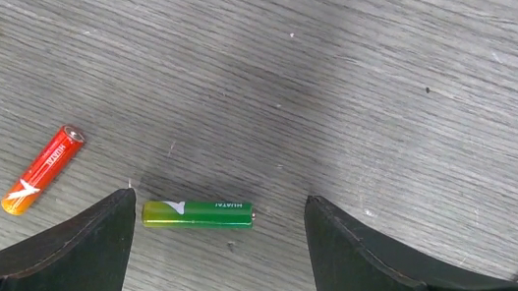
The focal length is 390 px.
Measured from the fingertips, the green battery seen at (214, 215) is 0.006 m away.
